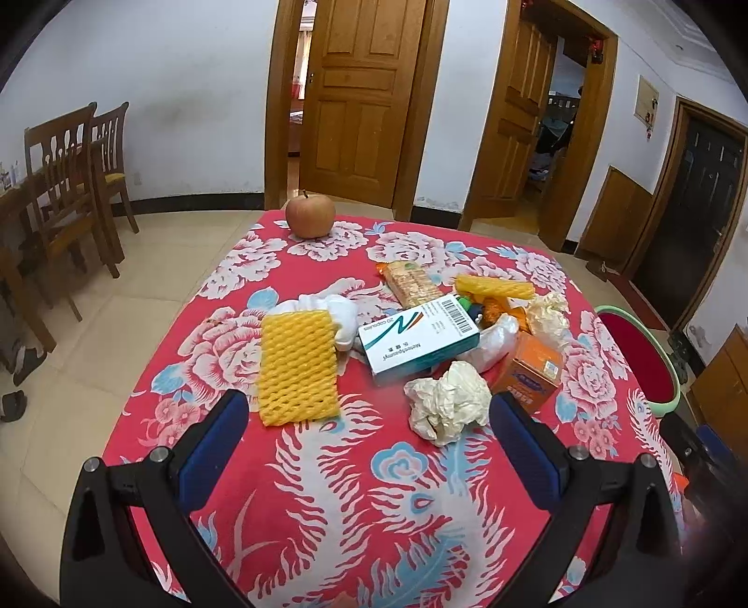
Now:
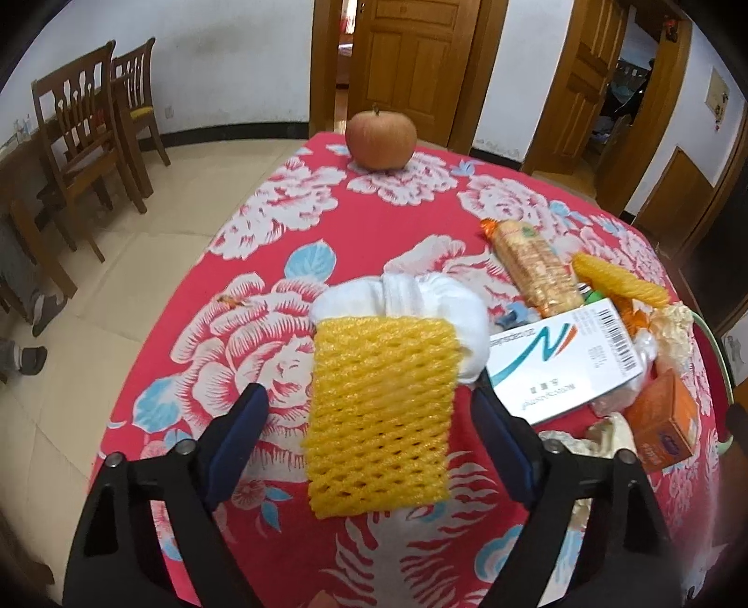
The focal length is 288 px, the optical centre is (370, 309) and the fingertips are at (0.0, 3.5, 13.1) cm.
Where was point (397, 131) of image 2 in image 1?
[319, 209]
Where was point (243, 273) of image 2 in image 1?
[221, 307]
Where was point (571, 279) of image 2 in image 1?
[440, 291]
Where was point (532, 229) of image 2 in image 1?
[417, 264]
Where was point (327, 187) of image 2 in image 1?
[274, 253]
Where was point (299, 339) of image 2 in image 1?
[256, 339]
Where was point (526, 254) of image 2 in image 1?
[403, 280]
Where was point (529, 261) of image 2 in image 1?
[405, 284]
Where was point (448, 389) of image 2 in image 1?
[329, 345]
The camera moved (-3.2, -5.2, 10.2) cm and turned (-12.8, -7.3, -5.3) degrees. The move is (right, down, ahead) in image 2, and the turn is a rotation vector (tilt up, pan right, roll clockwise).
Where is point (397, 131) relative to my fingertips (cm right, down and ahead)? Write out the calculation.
Match in image 1: (319, 209)
Lens distortion: too large to triangulate
Estimated depth ≈ 22.7 cm
Right of the camera ≈ 2.5 cm
Down from the camera ≈ -16.4 cm
From the fingertips = (right, down, depth) - fingertips = (2.5, -16.4, 22.7) - (0.0, 3.5, 13.1) = (2.5, -19.9, 9.6) cm
Between the fingers? no
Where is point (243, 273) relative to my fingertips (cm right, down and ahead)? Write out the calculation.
Match in image 1: (221, 307)
Lens distortion: small
With the camera's turn undone = (221, 307) rotated by (12.8, 7.3, 5.3) degrees = (265, 231)
Parallax in y = 231 - 273 = -42 px
Pixels from centre = 231 - 309 = -78 px
Depth = (focal length · move down - pixels from centre · move ahead) / parallax = (288 · (-5.2) - (-78) · 10.2) / (-42) = (-1497.6 - (-795.6)) / (-42) = -702 / (-42) = 16.7 cm
Right of the camera ≈ -8.0 cm
Down from the camera ≈ -2.3 cm
From the fingertips = (right, down, depth) - fingertips = (-8.0, -2.3, 16.7) - (0.0, 3.5, 13.1) = (-8.0, -5.8, 3.6) cm
Between the fingers? no
